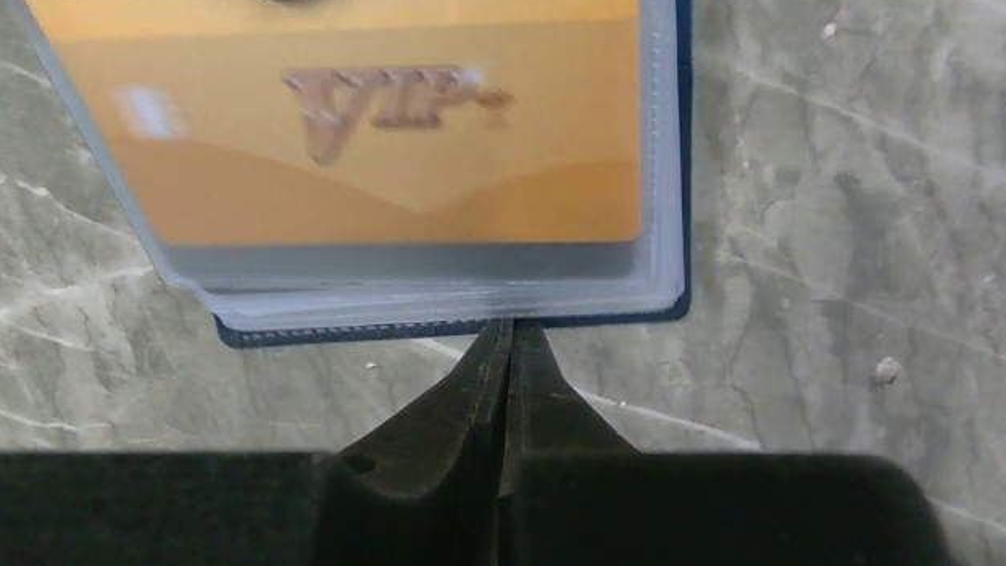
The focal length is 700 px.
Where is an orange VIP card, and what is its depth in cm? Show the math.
Position in the image: (405, 108)
Edges: (78, 89), (640, 62)
Size in the image = √((640 − 78)² + (89 − 62)²) = 563 px
Physical size ≈ 8.1 cm
Depth = focal length × physical size / size in the image = 700 × 8.1 / 563 = 10.1 cm
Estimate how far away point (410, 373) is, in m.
0.16
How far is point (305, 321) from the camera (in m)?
0.15
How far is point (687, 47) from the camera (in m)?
0.13
